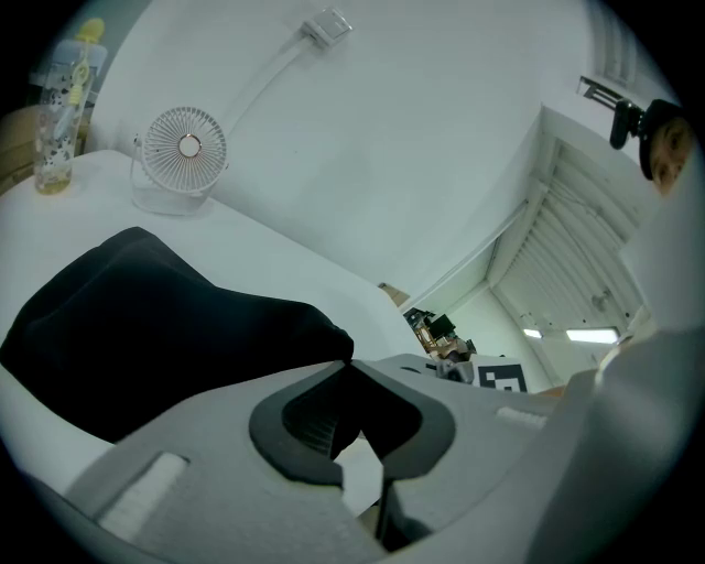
Tell me how far into the scene the spot at pixel <402, 291> sits, measured from the camera. Answer in centimeters. Answer in a sentence.
The camera is 140.0 centimeters from the spot at pixel <402, 291>.
In three-dimensional space, how far apart are the spot at pixel <353, 147> and the spot at pixel <299, 207> (centimeters)? Tell me briefly.
Somewhere around 25.6 centimeters.
Give the depth of the spot at pixel <299, 207> relative to the camera. Answer in centimeters. Answer in a sentence.
The spot at pixel <299, 207> sits about 51.3 centimeters away.
I'm trying to tell which is farther from the camera, the spot at pixel <307, 299> or the spot at pixel <498, 349>. Answer in a sentence.
My answer is the spot at pixel <498, 349>.
i need the depth for the spot at pixel <463, 247>
Answer in centimeters. Answer in a sentence.
That's 131.0 centimeters.
